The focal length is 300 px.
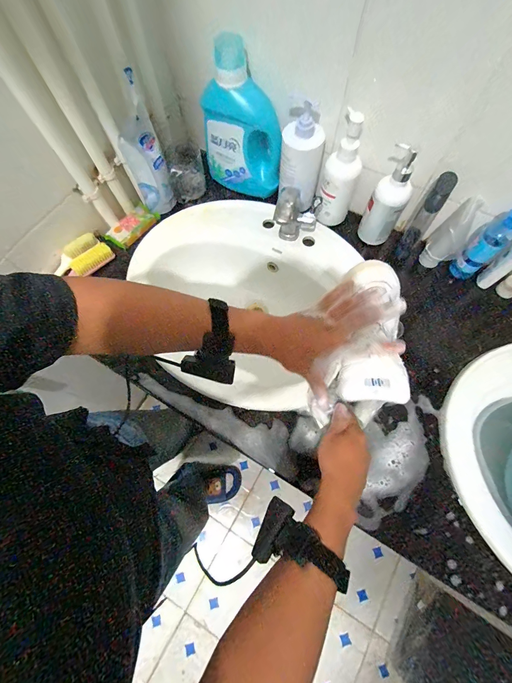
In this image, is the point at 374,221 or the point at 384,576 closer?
the point at 374,221

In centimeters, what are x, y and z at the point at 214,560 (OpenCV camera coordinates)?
(-15.3, 81.2, 110.2)

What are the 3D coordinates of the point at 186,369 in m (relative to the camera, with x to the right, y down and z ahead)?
(-0.090, 0.035, 0.382)

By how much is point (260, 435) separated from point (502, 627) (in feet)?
3.30

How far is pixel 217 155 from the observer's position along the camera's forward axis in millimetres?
648

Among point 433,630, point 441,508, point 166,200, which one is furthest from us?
point 433,630

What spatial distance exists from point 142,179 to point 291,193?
0.32 m

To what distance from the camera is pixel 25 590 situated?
309mm

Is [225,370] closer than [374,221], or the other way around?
[225,370]

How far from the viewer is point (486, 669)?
33.15 inches

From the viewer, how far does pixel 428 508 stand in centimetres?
48.8

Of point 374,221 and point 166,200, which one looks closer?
point 374,221

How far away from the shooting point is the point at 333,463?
1.289 ft

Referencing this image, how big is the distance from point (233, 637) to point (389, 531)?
1.007ft

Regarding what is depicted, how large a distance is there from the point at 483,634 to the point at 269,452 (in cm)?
99.1

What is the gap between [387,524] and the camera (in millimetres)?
482

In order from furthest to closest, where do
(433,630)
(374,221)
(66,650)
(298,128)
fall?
(433,630)
(374,221)
(298,128)
(66,650)

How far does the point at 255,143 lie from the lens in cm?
59.7

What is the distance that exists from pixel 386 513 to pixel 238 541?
0.82m

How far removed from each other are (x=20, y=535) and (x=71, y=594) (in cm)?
8.5

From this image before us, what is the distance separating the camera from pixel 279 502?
38.0 centimetres

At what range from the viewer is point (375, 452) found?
522 mm

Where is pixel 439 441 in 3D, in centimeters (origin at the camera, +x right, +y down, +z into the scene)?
(32.0, 17.3, 51.8)
